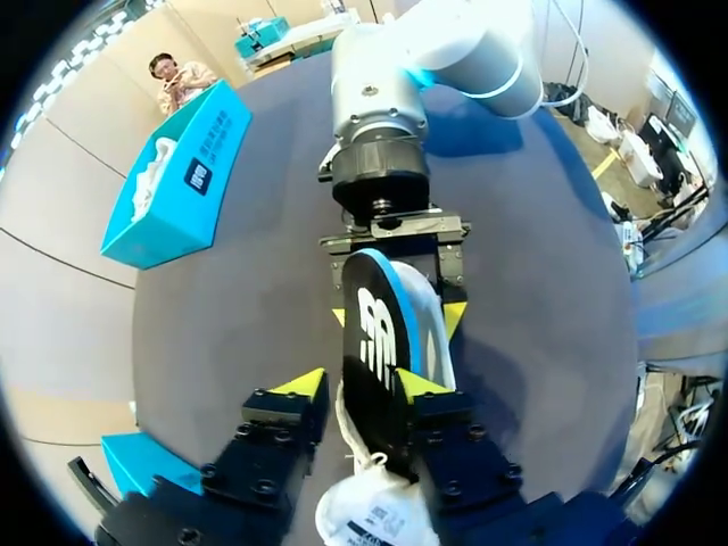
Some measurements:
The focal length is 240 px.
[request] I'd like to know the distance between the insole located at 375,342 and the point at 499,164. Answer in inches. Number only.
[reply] 11.8
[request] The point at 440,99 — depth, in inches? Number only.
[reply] 12.7
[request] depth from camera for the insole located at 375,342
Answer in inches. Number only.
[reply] 5.0
